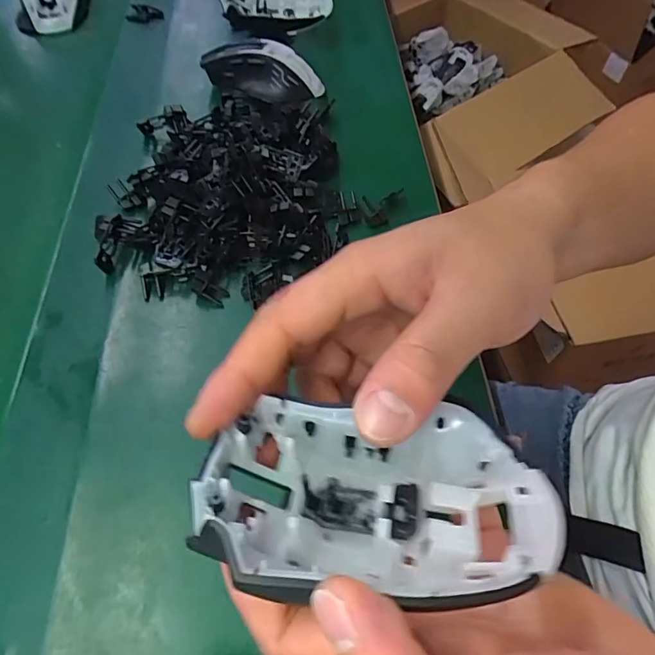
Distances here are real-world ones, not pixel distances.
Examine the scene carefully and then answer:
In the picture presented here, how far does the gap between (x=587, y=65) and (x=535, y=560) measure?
1.589 m

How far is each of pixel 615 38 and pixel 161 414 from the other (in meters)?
1.621

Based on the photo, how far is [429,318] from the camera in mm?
180

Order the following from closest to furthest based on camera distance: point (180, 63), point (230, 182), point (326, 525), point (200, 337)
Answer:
point (326, 525) < point (200, 337) < point (230, 182) < point (180, 63)

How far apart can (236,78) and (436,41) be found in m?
0.905

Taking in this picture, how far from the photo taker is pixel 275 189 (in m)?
0.392

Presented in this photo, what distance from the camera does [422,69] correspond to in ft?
3.783

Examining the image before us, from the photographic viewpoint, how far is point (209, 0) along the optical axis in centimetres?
55.7

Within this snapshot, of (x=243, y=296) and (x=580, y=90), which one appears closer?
(x=243, y=296)

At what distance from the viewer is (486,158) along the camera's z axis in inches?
46.22

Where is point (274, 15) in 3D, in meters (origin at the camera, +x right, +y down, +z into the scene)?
(-0.056, -0.328, 0.524)

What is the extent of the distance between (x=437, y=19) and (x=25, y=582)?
1.296 meters

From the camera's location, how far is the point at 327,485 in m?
0.191

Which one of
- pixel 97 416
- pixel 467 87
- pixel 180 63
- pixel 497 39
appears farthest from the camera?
pixel 497 39

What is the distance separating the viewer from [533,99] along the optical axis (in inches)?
43.04

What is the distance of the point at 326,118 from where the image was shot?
1.497 feet

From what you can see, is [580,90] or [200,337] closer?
[200,337]

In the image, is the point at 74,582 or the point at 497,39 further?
the point at 497,39

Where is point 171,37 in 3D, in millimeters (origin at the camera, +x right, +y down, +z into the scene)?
(-164, -306, 524)

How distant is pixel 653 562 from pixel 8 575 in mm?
338

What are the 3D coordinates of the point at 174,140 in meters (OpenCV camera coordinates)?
(-0.127, -0.156, 0.415)

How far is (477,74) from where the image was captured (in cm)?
107.8

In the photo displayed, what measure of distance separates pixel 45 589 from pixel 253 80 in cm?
41.1
